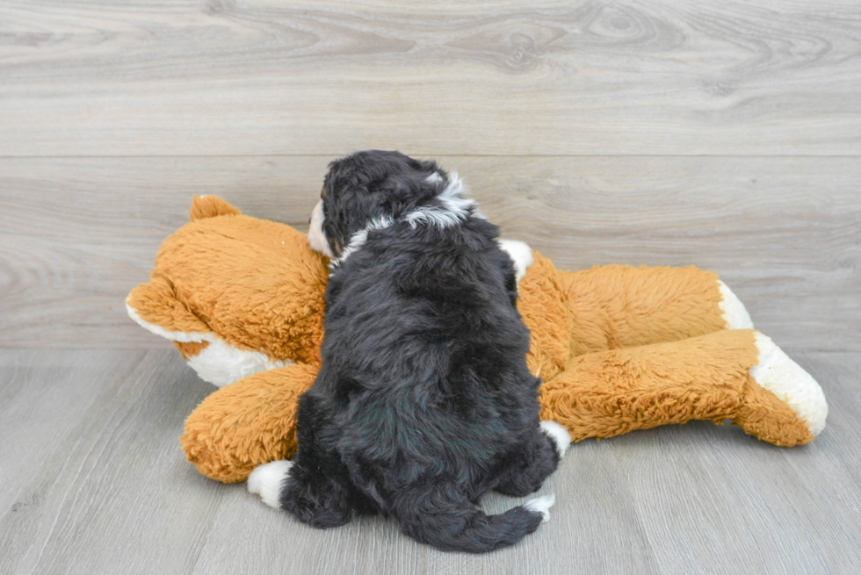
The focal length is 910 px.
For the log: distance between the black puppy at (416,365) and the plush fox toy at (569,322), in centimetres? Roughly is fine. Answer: About 21 centimetres.
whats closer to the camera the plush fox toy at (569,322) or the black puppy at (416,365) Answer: The black puppy.
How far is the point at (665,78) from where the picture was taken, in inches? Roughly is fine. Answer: About 33 inches.
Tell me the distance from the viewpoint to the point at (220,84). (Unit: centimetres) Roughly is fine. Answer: About 84 centimetres.
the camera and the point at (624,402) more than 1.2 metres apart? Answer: No.
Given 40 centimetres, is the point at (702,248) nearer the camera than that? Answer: No.
